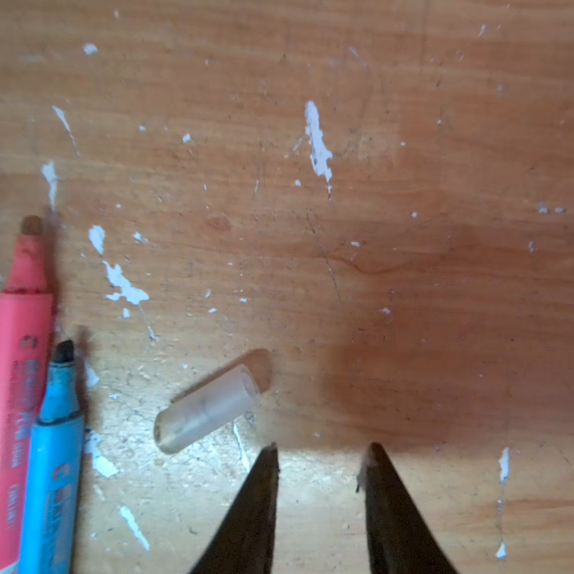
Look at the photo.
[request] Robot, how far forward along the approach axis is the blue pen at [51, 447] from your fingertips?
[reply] 0.6 inches.
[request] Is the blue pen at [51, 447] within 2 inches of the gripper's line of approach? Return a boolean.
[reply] False
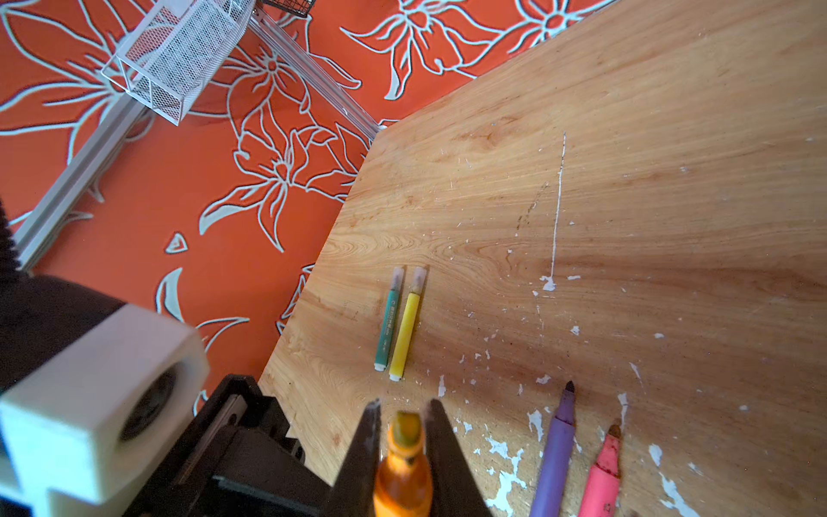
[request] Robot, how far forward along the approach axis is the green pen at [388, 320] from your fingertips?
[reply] 9.6 inches.
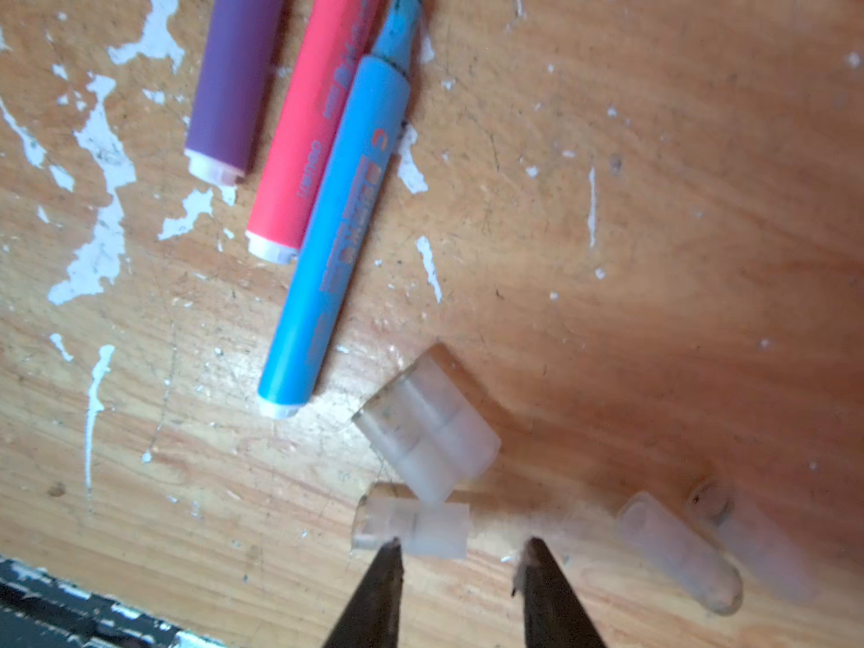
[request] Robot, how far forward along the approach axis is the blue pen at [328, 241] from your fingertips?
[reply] 1.8 inches.
